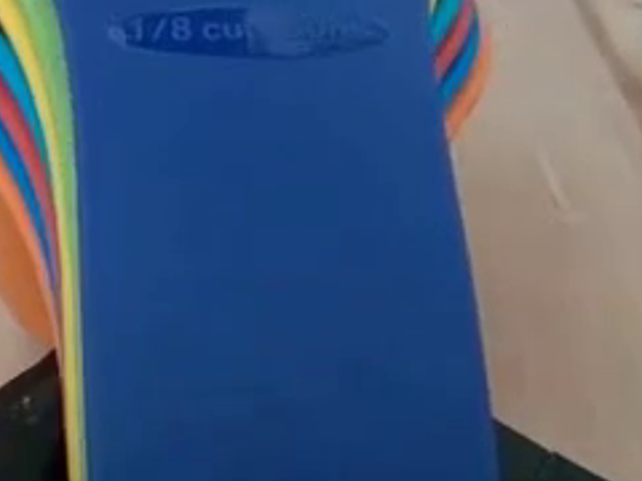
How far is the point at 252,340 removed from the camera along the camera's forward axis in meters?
0.08

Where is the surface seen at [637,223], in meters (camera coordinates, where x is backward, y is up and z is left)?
(-0.191, 0.003, -0.062)

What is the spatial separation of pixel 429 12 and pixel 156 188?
37 millimetres

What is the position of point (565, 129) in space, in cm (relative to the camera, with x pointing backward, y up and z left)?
(-21.2, 2.5, -5.3)

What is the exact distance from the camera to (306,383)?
7.7 cm

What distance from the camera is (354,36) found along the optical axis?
9.3 centimetres

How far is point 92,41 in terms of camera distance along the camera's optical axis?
87 mm

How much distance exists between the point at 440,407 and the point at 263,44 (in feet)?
0.13

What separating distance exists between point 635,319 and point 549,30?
95 millimetres

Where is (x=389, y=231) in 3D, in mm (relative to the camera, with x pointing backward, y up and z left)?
(-85, 1, -6)

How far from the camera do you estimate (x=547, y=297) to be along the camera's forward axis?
17.7 centimetres

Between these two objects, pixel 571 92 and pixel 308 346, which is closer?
pixel 308 346

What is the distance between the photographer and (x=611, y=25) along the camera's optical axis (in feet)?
0.79

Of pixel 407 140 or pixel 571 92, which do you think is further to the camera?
pixel 571 92

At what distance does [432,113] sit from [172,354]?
0.119 ft

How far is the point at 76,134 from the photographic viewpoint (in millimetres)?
83

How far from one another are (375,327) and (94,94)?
1.40 inches

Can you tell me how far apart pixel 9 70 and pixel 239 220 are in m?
0.04

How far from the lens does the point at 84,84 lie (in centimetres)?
8.5

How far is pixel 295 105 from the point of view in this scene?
0.09 meters
